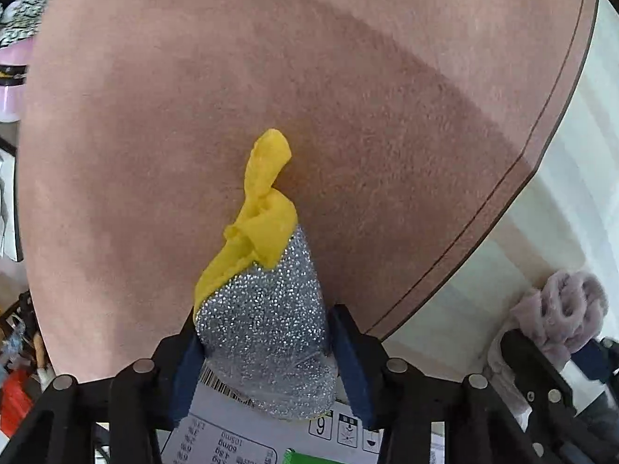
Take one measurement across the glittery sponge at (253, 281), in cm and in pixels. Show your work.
True span ~ 4.1 cm
Edge pixels: (194, 294), (314, 268)
Apparent span = sqrt((314 - 194)**2 + (294 - 268)**2) = 123 px
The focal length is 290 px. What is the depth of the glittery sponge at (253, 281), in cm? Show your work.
Depth = focal length * true span / apparent span = 290 * 4.1 / 123 = 9.7 cm
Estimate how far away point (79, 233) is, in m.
0.131
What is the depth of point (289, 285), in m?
0.086
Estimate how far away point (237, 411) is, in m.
0.126
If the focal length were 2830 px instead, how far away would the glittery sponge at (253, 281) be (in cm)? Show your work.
Depth = focal length * true span / apparent span = 2830 * 4.1 / 123 = 94.3 cm
